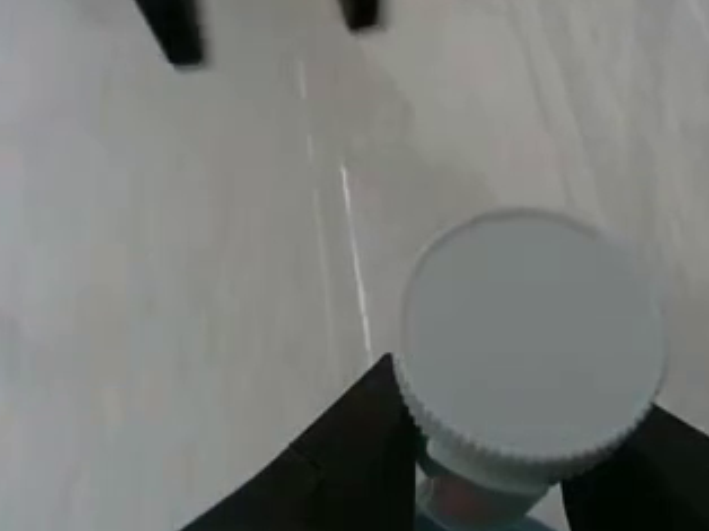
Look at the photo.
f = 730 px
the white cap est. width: 2.8cm
